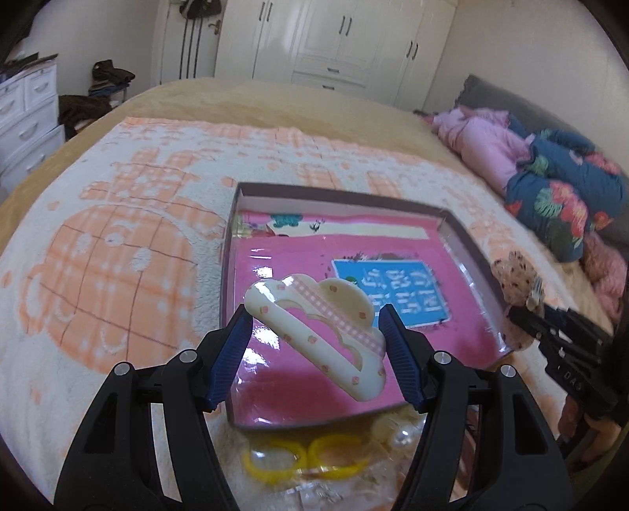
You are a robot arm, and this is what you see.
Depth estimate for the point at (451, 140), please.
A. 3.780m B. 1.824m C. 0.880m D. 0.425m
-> C
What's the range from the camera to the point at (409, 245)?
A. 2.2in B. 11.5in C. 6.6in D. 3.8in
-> B
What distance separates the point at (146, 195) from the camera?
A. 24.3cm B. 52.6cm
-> A
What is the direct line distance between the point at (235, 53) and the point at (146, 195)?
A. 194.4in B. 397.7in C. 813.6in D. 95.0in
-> D
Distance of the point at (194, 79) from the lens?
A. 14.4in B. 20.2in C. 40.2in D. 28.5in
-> C
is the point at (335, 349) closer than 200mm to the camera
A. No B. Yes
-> B
